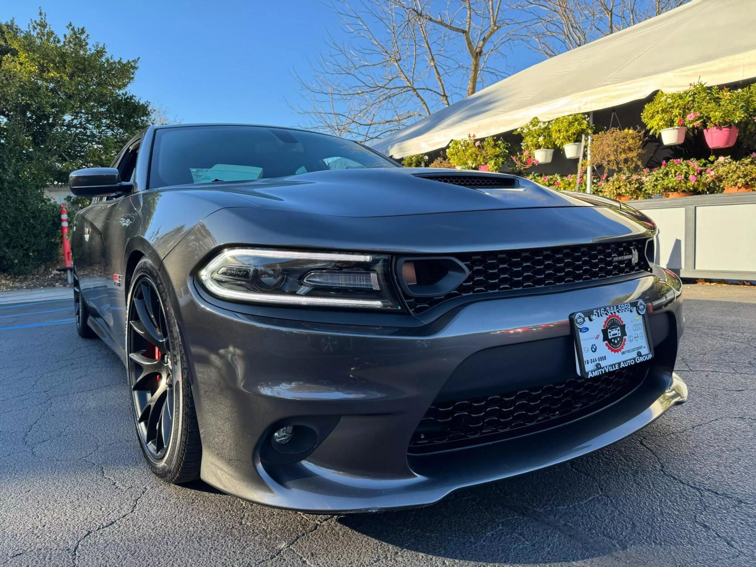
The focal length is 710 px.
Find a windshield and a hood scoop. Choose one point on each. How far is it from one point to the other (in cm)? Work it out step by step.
Windshield: at (249, 153), depth: about 402.0 cm
Hood scoop: at (473, 180), depth: about 339.0 cm
Difference in the image plane: about 120.0 cm
Depth difference = 402.0 - 339.0 = 63.0 cm
Straight-line distance = sqrt(difference in the image plane^2 + depth difference^2) = sqrt(120.0^2 + 63.0^2) = 135.5 cm
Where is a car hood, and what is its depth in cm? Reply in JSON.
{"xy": [394, 192], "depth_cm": 293.6}
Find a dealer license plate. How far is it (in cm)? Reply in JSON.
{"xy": [611, 338], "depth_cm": 273.3}
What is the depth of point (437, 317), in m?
2.453
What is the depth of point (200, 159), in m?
3.895
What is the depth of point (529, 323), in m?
2.520
